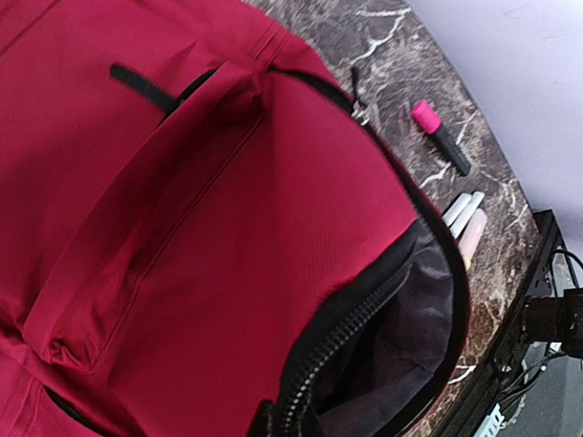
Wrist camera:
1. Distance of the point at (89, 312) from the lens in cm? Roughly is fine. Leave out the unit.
19
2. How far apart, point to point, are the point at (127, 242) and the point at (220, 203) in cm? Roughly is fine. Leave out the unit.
6
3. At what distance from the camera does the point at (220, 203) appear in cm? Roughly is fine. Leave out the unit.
23
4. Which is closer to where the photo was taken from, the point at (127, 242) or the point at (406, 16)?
point at (127, 242)
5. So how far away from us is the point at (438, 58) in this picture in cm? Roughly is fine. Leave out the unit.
44
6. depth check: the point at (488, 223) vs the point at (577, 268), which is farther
point at (577, 268)
